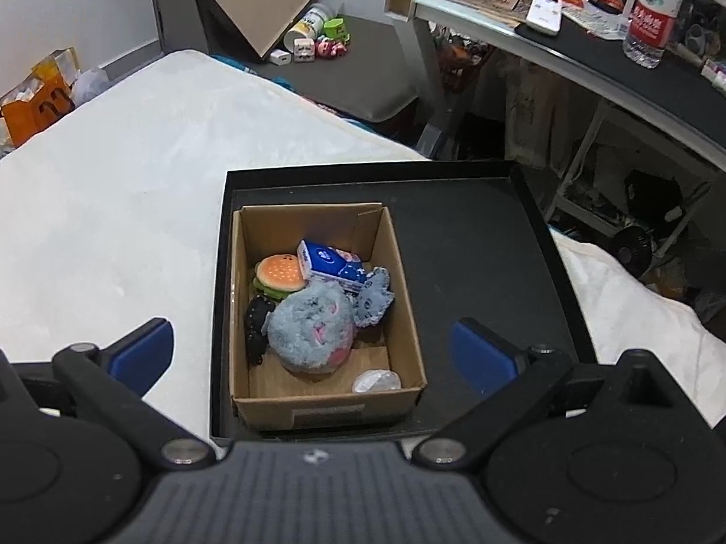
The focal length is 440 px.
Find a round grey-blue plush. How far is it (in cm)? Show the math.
Position in the image: (314, 326)
Edge pixels: (276, 355), (353, 306)
Apparent size = √((353 − 276)² + (355 − 306)²) = 91 px
Actual size ≈ 8.4 cm
Distance from the camera = focal length × actual size / apparent size = 440 × 8.4 / 91 = 40.6 cm
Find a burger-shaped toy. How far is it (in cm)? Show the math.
Position in the image: (281, 276)
Edge pixels: (253, 288), (299, 265)
Apparent size = √((299 − 253)² + (288 − 265)²) = 51 px
Actual size ≈ 5.5 cm
Distance from the camera = focal length × actual size / apparent size = 440 × 5.5 / 51 = 47.5 cm
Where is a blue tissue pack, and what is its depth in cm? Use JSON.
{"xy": [331, 267], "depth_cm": 44.1}
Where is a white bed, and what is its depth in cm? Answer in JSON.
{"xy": [83, 202], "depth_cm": 58.0}
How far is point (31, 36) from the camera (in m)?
1.266
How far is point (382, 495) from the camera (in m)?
0.049
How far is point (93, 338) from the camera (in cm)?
43.6
